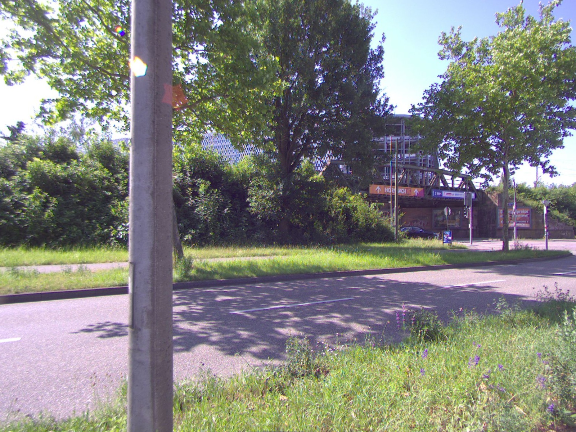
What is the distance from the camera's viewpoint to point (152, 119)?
1.76 metres

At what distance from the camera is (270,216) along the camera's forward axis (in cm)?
2282

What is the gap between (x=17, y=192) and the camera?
18266 millimetres

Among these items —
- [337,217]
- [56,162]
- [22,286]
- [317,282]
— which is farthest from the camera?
[337,217]

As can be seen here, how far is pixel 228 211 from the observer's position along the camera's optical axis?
23861 millimetres

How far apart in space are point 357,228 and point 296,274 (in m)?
17.9

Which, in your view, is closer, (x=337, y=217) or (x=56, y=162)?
(x=56, y=162)

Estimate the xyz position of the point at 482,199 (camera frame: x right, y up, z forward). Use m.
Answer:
(27.77, 2.18, 51.28)

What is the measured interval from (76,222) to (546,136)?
27311 mm

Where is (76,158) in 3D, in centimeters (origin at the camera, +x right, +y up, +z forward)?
(-1495, 393, 2477)

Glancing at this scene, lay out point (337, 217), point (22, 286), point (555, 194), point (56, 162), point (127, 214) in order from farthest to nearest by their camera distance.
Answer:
point (555, 194), point (337, 217), point (56, 162), point (22, 286), point (127, 214)

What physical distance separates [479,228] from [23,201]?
5233 centimetres

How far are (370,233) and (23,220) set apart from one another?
894 inches

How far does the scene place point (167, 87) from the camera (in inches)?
73.6

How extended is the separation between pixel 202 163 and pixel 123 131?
24975 millimetres

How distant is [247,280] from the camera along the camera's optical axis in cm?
979

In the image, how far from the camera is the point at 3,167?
20.9m

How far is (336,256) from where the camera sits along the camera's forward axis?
1282 centimetres

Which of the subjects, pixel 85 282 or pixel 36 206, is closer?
pixel 85 282

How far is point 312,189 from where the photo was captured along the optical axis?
24.3 metres

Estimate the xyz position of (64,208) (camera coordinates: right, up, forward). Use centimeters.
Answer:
(-1217, 36, 1901)

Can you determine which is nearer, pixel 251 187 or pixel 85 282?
pixel 85 282

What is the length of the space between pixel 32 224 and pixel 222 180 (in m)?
11.9
